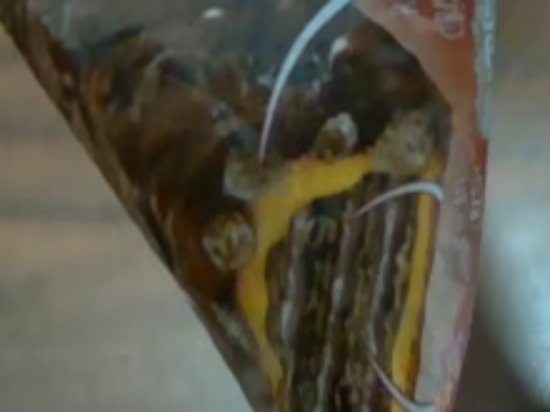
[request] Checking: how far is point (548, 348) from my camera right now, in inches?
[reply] 5.6 inches.
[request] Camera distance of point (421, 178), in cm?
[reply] 6.3 centimeters.
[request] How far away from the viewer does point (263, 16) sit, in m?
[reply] 0.063 meters.
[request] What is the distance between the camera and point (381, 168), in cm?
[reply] 6.3 centimeters.
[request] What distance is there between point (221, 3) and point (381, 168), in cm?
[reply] 1.8 centimeters.
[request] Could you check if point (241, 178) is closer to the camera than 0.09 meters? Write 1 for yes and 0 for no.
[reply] 1
